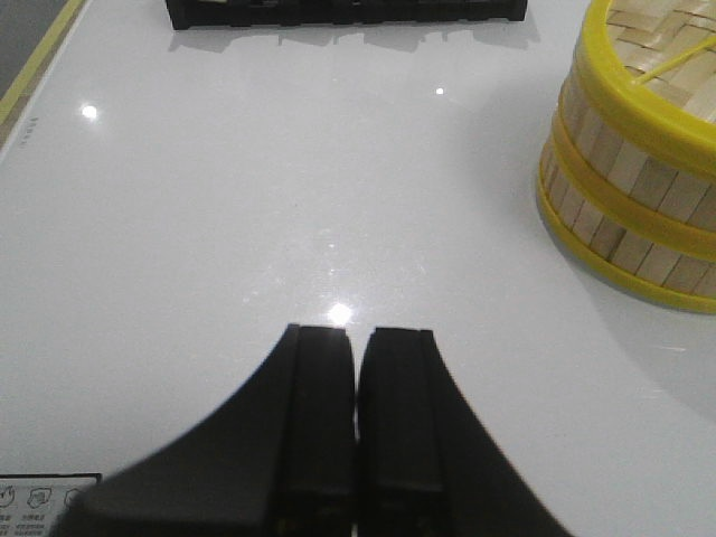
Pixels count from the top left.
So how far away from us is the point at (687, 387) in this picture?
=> Roughly 0.350 m.
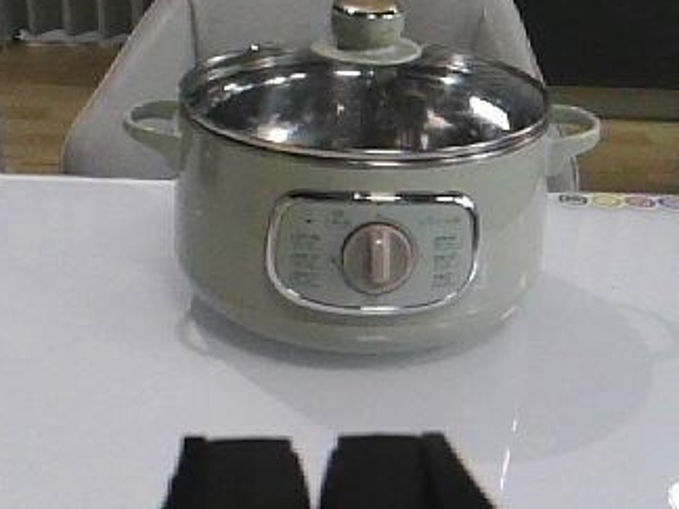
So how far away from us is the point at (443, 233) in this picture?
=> Roughly 0.581 m.
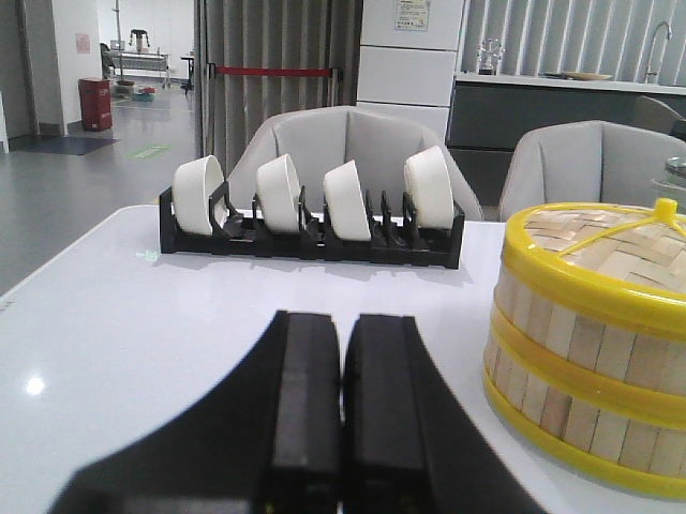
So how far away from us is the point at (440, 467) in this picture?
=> Roughly 0.074 m.
